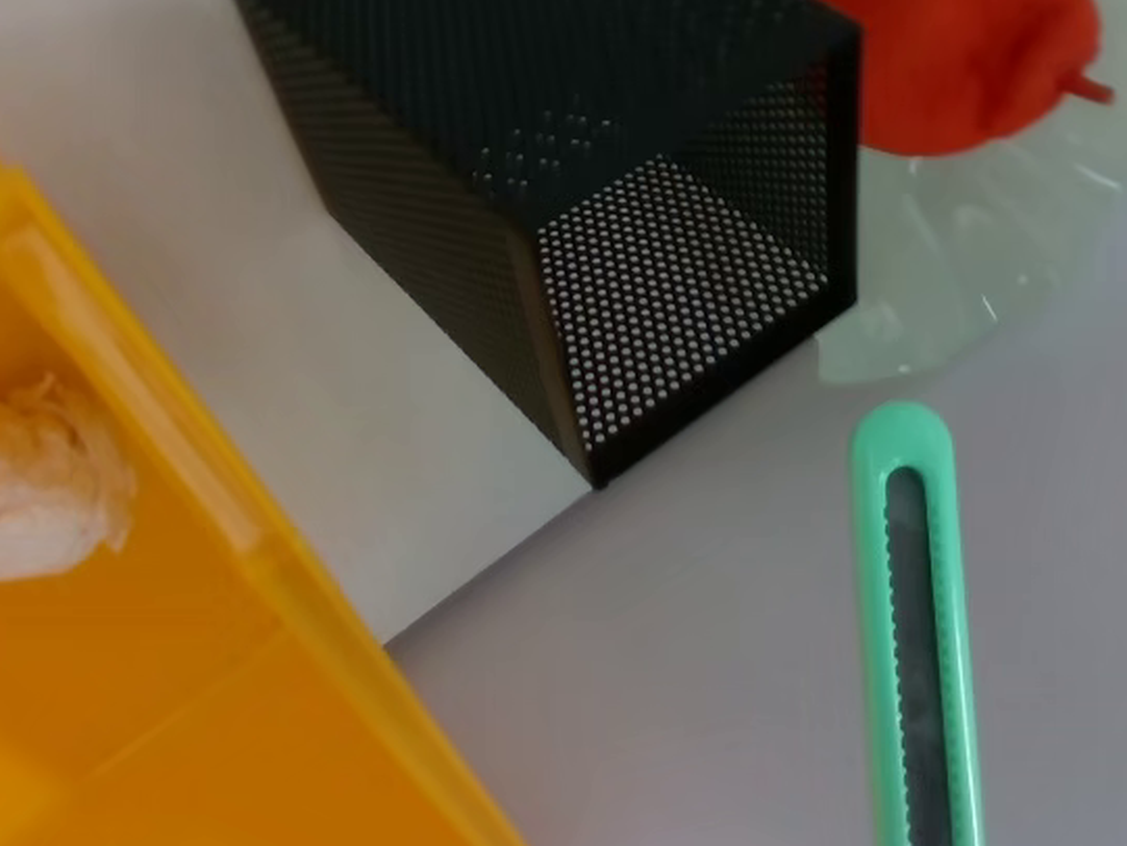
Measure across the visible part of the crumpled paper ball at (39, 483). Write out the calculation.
Physical size ≈ 4.5 cm
Endpoints: (39, 374), (39, 576)
Apparent size = 576 − 374 = 202 px
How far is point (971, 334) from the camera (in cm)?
45.4
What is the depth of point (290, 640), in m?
0.374
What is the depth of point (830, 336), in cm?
41.9
